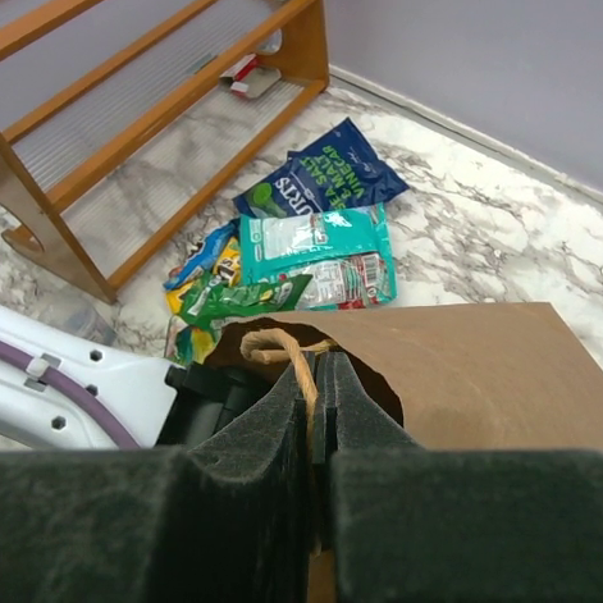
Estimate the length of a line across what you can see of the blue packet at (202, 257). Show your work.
True size ≈ 11.1 cm
Edge pixels: (169, 290), (238, 223)
Size in pixels = √((238 - 169)² + (290 - 223)²) = 96 px
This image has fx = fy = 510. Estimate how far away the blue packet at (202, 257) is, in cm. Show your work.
Depth = focal length · true size / size in pixels = 510 · 11.1 / 96 = 59.0 cm
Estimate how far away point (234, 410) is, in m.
0.253
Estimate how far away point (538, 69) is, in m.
0.619
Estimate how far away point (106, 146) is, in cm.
51.3
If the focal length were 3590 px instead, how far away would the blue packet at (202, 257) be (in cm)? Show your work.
Depth = focal length · true size / size in pixels = 3590 · 11.1 / 96 = 415.1 cm
